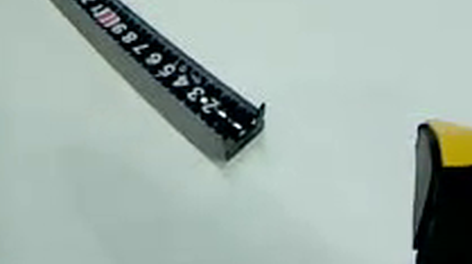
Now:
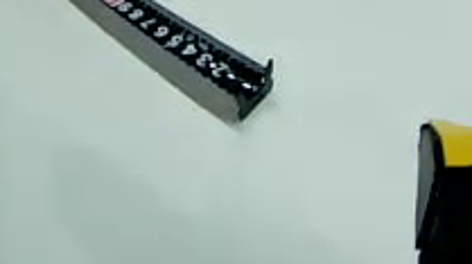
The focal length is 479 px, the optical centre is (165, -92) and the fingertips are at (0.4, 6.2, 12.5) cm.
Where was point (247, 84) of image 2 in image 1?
[237, 125]
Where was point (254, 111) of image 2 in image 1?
[241, 151]
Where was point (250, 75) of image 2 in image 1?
[241, 116]
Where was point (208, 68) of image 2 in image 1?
[199, 104]
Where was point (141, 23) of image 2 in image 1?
[133, 48]
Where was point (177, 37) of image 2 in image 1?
[169, 66]
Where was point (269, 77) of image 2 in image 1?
[261, 120]
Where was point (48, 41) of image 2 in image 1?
[39, 56]
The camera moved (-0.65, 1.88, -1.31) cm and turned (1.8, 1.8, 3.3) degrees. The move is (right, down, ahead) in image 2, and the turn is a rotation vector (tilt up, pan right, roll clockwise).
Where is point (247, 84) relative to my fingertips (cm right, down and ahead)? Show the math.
In image 1: (237, 125)
Lens distortion: too large to triangulate
Depth by eye ≈ 20.1 cm
Right of the camera ≈ 3.6 cm
Down from the camera ≈ 7.9 cm
From the fingertips = (right, down, depth) − fingertips = (3.6, 7.9, 20.1) − (0.4, 6.2, 12.5) = (3.2, 1.7, 7.6) cm
Would closing now pinch that exact spot? no
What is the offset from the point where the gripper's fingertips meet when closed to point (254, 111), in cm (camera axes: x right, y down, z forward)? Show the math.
In image 1: (241, 151)
Lens distortion: too large to triangulate
Depth by eye ≈ 20.4 cm
Right of the camera ≈ 4.1 cm
Down from the camera ≈ 9.4 cm
From the fingertips = (right, down, depth) − fingertips = (4.1, 9.4, 20.4) − (0.4, 6.2, 12.5) = (3.7, 3.2, 7.9) cm
Would closing now pinch that exact spot? no
